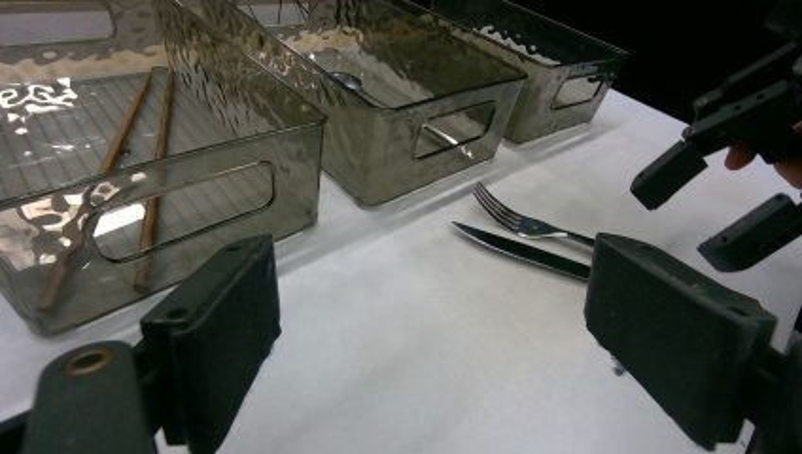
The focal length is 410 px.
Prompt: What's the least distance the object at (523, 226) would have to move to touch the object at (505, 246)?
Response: 1.4 cm

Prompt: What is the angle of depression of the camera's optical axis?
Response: 41°

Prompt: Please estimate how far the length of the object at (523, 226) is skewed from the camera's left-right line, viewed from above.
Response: 34°

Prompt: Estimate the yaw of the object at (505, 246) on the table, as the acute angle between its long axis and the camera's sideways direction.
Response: 17°

